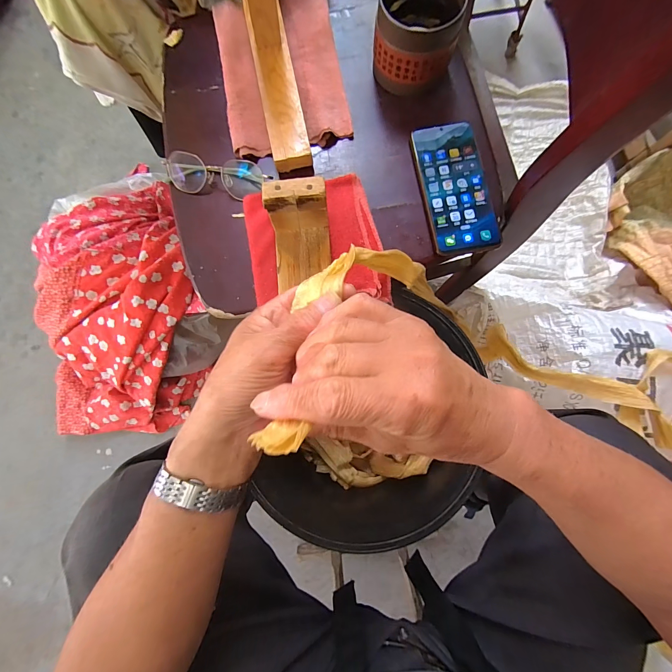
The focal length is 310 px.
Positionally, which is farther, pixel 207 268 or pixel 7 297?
pixel 7 297

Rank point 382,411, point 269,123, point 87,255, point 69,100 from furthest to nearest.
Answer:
point 69,100
point 87,255
point 269,123
point 382,411

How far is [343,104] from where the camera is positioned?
0.395 m

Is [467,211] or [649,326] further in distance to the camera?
[649,326]

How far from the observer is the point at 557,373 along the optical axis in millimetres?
491

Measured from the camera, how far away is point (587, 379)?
0.486 meters

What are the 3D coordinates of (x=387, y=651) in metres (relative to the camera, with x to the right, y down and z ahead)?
(0.054, 0.330, 0.329)

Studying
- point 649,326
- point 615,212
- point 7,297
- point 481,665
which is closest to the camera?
point 481,665

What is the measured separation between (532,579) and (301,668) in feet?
0.836

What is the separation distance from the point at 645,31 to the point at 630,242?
66.5 centimetres

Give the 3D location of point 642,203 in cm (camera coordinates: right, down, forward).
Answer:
(75.2, -32.4, 77.0)

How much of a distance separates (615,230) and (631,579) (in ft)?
2.606

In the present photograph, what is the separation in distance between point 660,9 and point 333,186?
0.276m

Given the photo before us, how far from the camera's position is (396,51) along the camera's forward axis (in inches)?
13.96

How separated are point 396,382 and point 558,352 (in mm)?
504

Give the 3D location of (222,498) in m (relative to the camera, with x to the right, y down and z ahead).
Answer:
(-0.080, 0.114, 0.220)

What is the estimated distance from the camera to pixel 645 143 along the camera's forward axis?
0.729 meters

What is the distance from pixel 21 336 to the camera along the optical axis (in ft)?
2.703

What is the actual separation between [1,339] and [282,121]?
0.959 metres

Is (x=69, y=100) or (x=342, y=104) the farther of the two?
(x=69, y=100)

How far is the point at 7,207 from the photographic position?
89.7 centimetres

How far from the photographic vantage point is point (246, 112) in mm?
396

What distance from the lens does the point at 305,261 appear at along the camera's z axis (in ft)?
1.151
